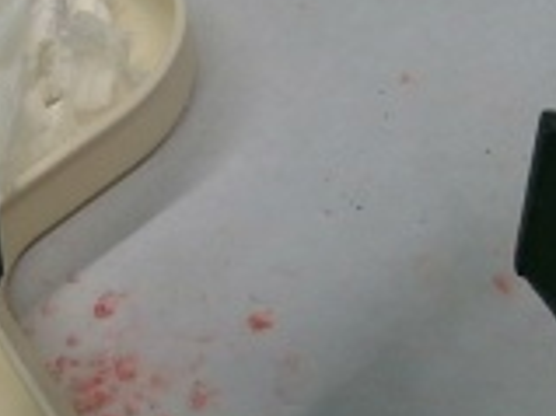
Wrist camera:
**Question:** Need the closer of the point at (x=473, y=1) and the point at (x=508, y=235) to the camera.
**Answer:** The point at (x=508, y=235)

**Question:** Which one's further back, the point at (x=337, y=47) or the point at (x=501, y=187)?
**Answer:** The point at (x=337, y=47)

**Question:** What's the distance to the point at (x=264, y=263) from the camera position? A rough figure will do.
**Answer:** Approx. 6 inches

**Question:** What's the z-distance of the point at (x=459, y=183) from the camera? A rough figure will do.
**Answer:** Approx. 6 inches

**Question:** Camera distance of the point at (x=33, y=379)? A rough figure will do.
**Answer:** Approx. 6 inches

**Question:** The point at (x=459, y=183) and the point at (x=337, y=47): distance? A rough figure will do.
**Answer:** Approx. 2 inches

